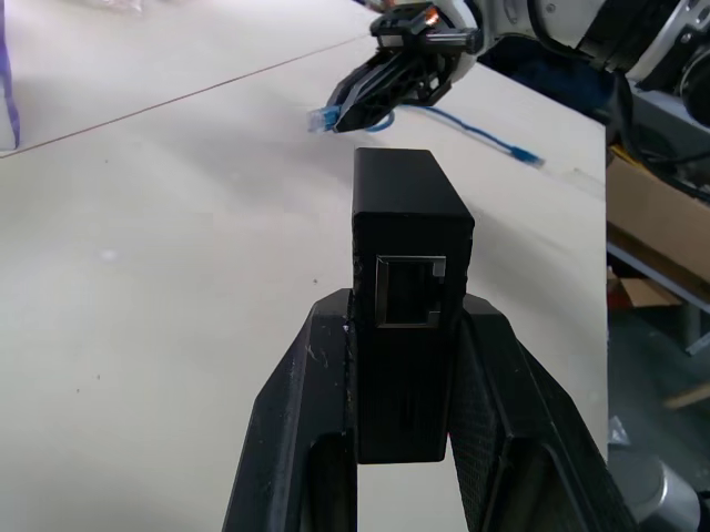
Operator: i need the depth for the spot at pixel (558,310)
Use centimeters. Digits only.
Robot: 31.0
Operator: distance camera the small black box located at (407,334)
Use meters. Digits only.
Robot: 0.078
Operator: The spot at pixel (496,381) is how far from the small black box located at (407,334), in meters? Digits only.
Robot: 0.018
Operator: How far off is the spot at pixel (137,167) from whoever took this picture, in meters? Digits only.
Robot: 0.266
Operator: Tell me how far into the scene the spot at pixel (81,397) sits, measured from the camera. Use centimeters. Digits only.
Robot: 16.6
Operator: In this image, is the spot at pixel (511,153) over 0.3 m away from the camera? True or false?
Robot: True
